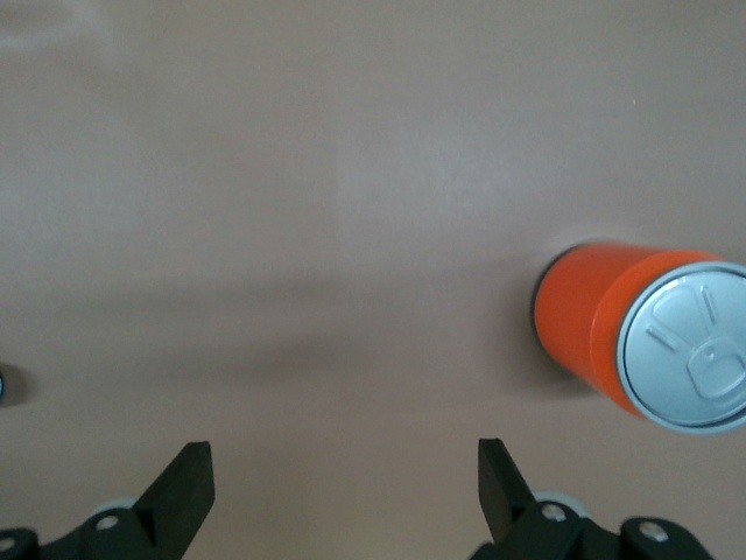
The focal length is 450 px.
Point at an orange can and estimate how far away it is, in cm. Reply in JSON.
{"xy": [646, 321], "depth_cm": 41.5}
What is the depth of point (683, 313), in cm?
41.4
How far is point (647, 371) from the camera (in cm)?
42.1
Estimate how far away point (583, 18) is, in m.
0.564
